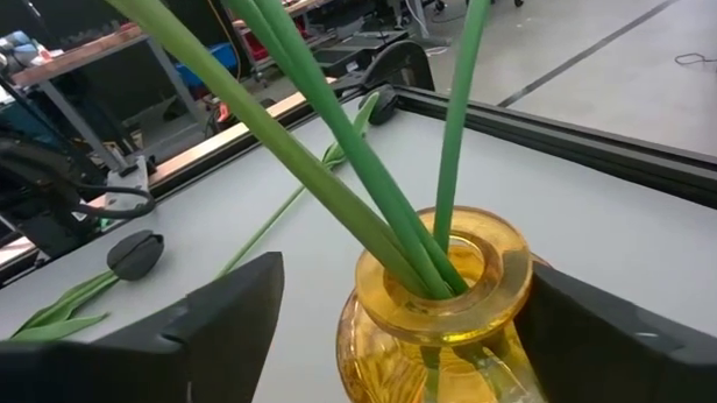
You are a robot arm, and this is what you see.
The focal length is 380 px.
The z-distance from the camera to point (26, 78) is 190.9cm.
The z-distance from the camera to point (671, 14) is 232.6cm.
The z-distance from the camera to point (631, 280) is 18.0cm.
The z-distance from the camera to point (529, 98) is 209.1cm.
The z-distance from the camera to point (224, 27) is 379.8cm.
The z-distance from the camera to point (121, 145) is 271.1cm.
